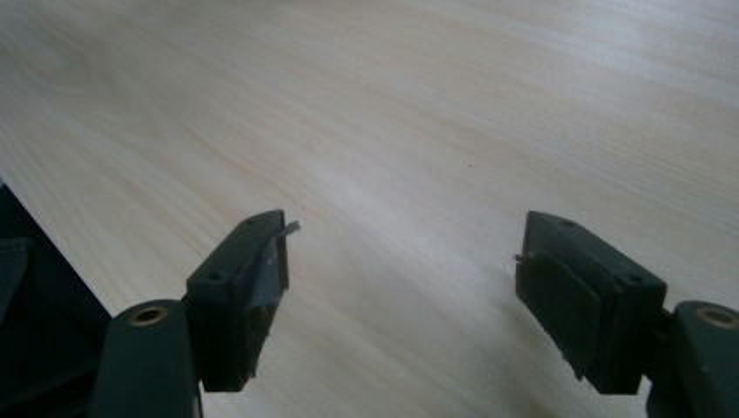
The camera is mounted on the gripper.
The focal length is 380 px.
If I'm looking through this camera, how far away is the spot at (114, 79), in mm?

It's roughly 211 millimeters from the lens.

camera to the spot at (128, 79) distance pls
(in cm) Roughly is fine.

It's roughly 21 centimeters from the lens.

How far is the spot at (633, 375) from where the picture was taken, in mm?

Estimated at 68 millimeters.

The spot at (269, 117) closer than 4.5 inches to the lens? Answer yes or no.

no

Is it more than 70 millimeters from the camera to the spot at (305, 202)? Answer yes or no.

yes

